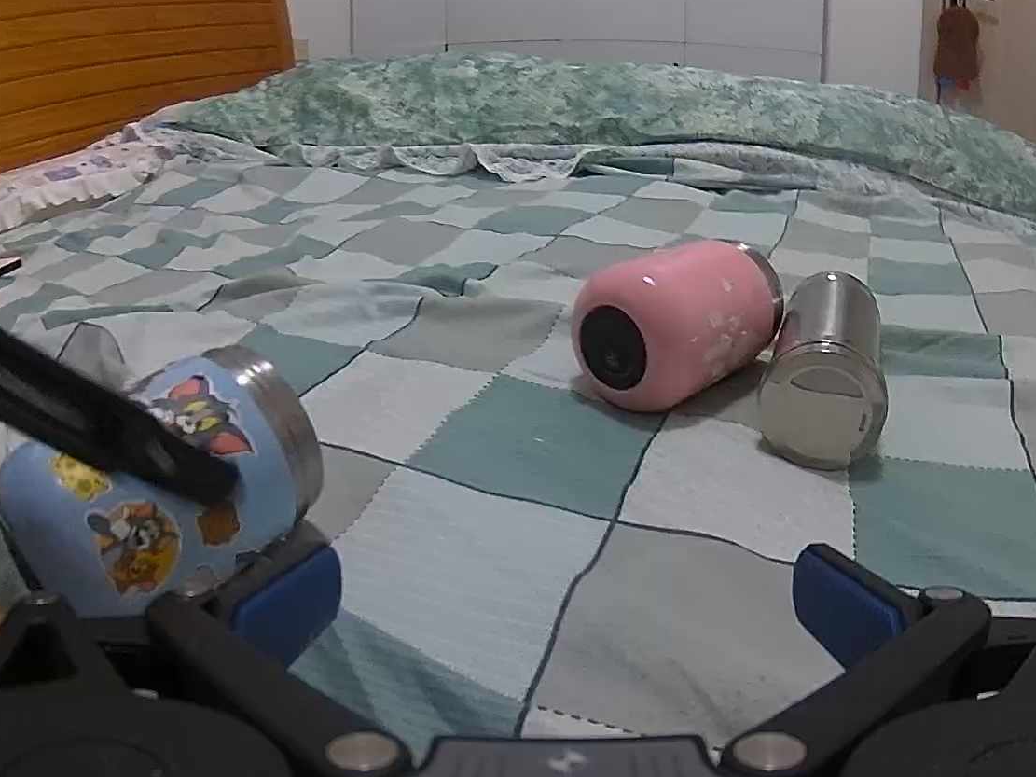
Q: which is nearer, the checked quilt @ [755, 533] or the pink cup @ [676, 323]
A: the checked quilt
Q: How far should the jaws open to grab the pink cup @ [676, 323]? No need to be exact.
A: 81mm
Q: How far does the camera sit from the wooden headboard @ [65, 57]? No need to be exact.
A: 1226mm
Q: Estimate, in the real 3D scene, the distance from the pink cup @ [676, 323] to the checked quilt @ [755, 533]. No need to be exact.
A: 117mm
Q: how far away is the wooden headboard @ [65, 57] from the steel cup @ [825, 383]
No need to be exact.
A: 1824mm
